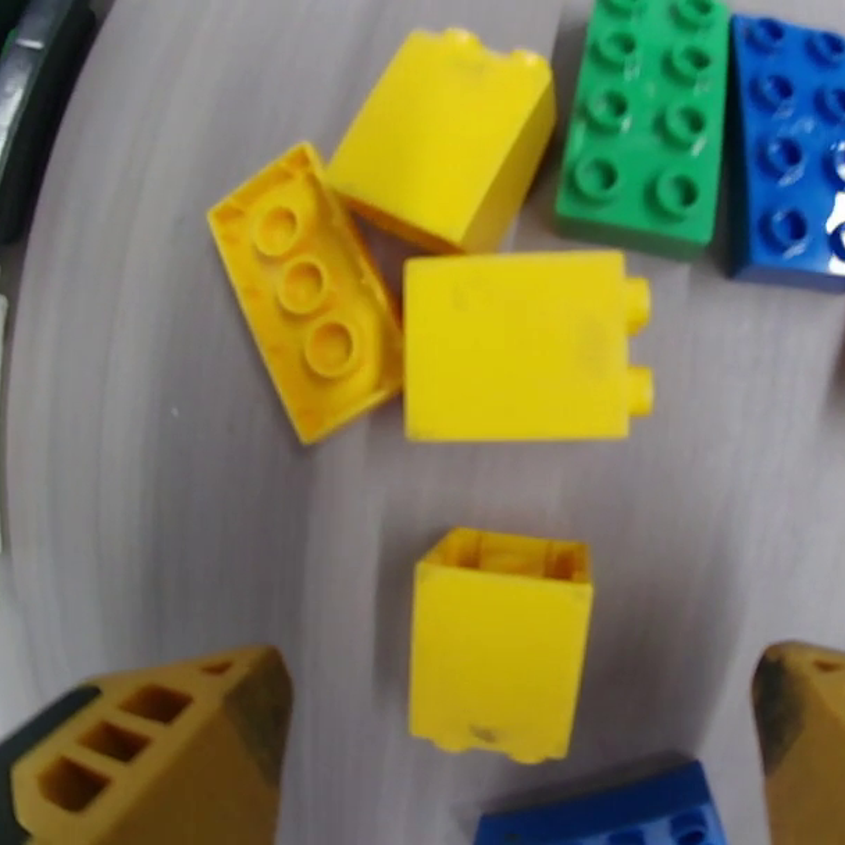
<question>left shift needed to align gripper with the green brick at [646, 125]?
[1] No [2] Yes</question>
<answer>1</answer>
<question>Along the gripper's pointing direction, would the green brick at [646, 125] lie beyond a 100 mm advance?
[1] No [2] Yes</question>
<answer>1</answer>
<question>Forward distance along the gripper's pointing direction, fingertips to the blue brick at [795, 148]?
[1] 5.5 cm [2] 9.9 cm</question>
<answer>1</answer>
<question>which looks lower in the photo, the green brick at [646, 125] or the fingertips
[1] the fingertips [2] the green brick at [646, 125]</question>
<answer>1</answer>
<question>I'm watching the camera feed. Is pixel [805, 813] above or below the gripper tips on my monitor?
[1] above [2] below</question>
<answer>2</answer>
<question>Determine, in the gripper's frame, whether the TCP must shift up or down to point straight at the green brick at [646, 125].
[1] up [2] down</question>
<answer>1</answer>
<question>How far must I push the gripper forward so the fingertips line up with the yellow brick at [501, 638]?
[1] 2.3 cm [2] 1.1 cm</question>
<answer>2</answer>
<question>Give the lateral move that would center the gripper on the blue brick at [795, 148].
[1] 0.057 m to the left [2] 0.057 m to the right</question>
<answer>2</answer>
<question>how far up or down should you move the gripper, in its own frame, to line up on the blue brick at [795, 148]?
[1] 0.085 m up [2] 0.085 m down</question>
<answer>1</answer>
